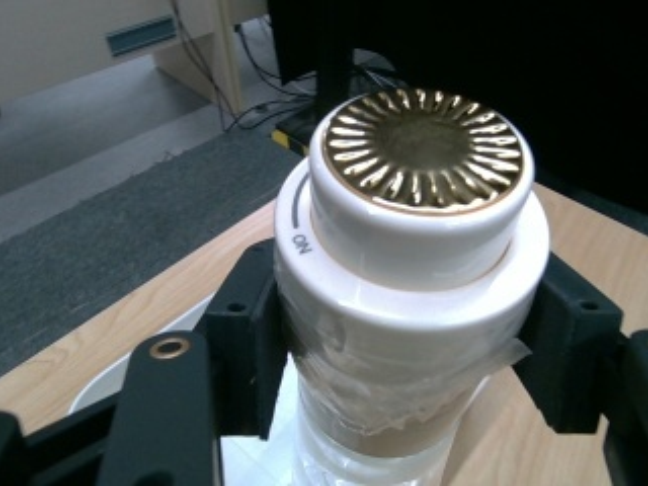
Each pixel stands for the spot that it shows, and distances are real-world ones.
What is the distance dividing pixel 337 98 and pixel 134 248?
832 mm

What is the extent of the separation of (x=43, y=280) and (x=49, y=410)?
1020 millimetres

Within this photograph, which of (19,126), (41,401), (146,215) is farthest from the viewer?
(19,126)

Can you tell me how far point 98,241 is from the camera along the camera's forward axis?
4.299 feet

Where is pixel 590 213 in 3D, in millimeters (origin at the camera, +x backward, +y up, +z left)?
(-499, 35, -314)

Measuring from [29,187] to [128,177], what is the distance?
30.8 centimetres

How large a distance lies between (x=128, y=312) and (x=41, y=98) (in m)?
1.842

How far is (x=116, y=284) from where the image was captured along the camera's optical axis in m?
1.209

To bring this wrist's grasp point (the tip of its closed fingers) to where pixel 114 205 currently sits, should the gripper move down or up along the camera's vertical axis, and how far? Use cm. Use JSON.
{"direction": "up", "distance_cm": 12.5}

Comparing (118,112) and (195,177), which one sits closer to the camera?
(195,177)

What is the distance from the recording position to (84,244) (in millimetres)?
1307

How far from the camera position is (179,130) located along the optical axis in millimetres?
1690

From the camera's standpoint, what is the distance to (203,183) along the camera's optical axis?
148.9 cm

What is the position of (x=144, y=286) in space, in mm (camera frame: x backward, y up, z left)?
(-437, -42, 174)

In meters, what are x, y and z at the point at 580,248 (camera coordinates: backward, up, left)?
(-0.462, -0.005, -0.279)

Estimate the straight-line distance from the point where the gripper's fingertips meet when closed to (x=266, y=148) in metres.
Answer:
1.561

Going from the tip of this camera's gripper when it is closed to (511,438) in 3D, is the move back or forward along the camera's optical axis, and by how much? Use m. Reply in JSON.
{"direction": "forward", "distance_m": 0.220}

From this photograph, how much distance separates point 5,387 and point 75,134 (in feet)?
5.087

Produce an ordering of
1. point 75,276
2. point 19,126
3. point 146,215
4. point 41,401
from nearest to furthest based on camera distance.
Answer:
point 41,401, point 75,276, point 146,215, point 19,126

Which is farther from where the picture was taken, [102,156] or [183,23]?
[102,156]

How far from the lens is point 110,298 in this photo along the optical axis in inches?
46.29

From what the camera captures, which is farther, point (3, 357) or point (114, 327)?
point (3, 357)

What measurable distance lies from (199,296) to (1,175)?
4.842 ft

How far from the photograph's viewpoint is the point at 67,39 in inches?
48.39

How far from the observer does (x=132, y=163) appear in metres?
1.559

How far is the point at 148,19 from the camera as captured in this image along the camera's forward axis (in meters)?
1.332

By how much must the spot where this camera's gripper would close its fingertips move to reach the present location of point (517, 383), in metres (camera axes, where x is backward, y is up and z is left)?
(-0.250, -0.112, -0.148)
